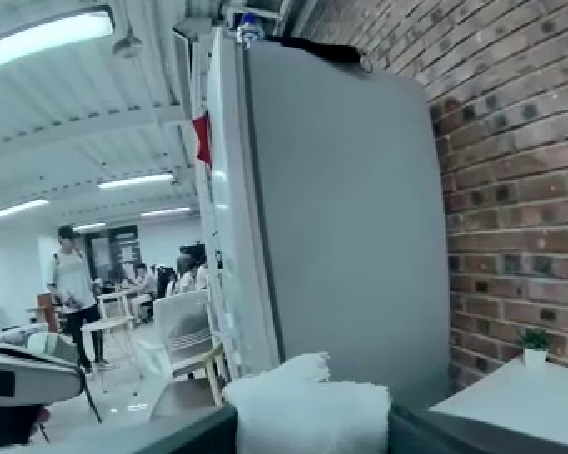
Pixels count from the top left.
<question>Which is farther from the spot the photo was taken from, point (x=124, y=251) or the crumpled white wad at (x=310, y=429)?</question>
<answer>Point (x=124, y=251)</answer>
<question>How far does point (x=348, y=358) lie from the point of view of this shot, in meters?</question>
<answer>0.467 m</answer>
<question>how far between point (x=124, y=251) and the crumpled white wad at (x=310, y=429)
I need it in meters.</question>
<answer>4.385 m</answer>
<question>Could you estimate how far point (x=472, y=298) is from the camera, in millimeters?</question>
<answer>571 mm</answer>
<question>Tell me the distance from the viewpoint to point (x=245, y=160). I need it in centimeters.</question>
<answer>45.6 cm</answer>
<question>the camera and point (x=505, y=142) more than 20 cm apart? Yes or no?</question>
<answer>Yes</answer>
